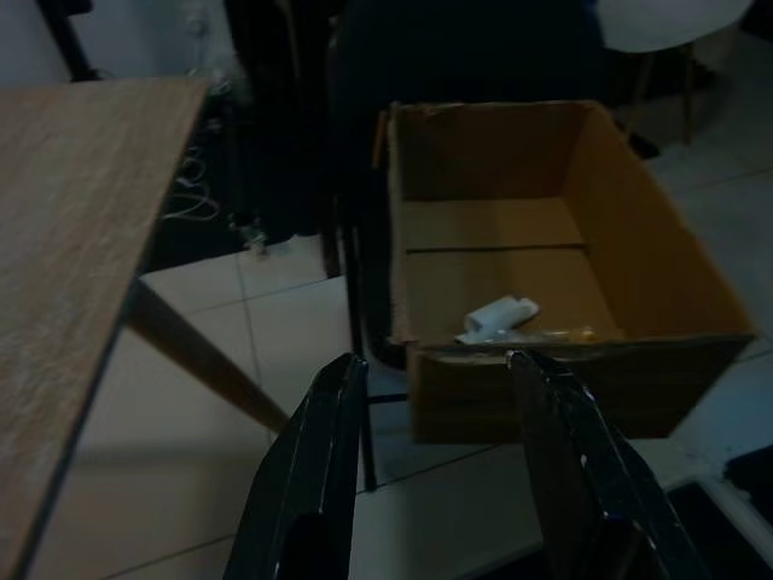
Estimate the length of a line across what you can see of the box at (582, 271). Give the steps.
Real size: about 31.5 cm
Endpoints: (391, 275), (715, 269)
Size in pixels = sqrt((715 - 391)^2 + (275 - 269)^2) = 324 px
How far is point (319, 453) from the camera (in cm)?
7.4
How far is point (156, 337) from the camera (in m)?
0.534
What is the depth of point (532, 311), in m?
0.663
